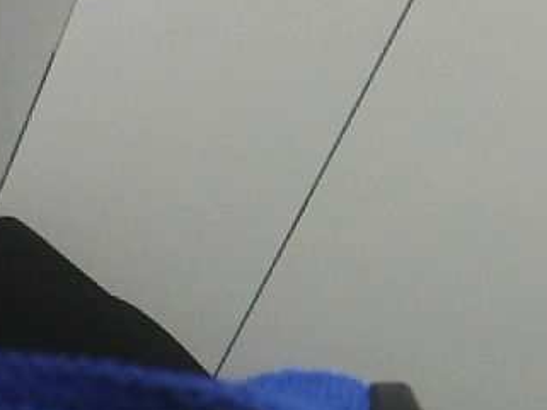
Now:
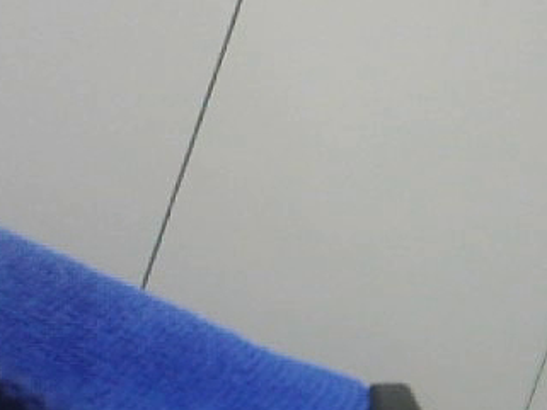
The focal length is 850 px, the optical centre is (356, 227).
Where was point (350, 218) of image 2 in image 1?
[537, 106]
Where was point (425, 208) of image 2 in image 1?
out of view
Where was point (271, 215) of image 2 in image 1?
[465, 91]
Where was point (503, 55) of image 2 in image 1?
out of view
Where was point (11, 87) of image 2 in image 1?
out of view
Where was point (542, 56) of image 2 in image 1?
out of view
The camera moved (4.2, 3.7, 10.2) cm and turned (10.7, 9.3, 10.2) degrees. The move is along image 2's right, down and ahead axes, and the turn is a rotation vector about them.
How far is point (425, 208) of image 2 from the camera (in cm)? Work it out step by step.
Match in image 1: out of view, so can't triangulate
Depth ≈ 93.5 cm
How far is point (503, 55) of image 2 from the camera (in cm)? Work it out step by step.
Match in image 1: out of view, so can't triangulate
Depth ≈ 92.6 cm
